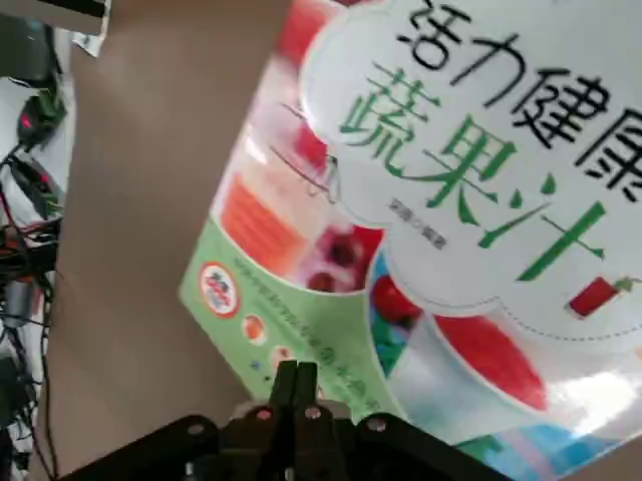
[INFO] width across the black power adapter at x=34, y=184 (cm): 3
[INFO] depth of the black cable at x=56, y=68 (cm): 36
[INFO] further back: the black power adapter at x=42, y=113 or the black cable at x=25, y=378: black cable
